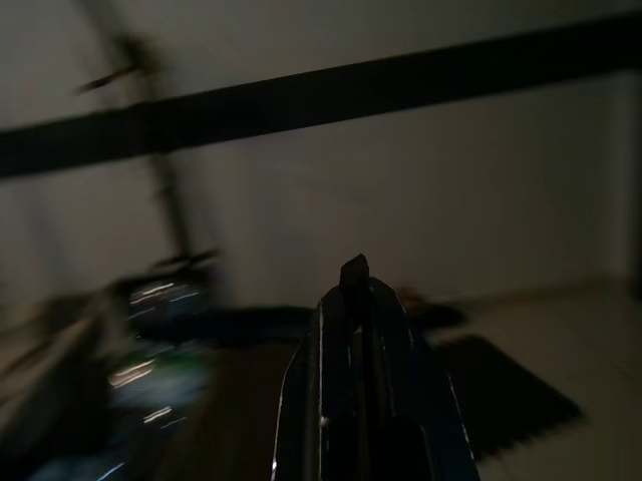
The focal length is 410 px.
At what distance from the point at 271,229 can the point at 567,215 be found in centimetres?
64.9

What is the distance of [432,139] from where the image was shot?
0.836m

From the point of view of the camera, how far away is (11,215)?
86.1 cm

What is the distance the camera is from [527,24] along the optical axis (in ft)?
2.624

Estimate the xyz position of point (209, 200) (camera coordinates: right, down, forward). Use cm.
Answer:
(-23.3, -7.4, 84.8)

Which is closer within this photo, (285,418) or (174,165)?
(285,418)

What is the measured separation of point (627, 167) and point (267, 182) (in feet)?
2.525

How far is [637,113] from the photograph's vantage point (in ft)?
2.769

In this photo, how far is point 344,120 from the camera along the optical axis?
819mm

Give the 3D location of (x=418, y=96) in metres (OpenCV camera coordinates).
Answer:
(0.196, -0.280, 0.813)

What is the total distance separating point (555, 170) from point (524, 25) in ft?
0.988

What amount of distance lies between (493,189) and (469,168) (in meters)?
0.070

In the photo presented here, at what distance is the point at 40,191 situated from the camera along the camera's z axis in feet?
2.777

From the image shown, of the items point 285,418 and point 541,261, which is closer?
point 285,418

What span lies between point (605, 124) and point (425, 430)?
1009 millimetres

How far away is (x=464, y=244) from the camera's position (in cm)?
90.0

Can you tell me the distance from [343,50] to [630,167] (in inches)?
26.01

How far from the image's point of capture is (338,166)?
2.762 feet

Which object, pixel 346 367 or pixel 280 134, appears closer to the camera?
pixel 346 367

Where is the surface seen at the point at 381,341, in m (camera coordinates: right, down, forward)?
(0.012, 0.020, 0.079)

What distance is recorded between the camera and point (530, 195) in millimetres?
873
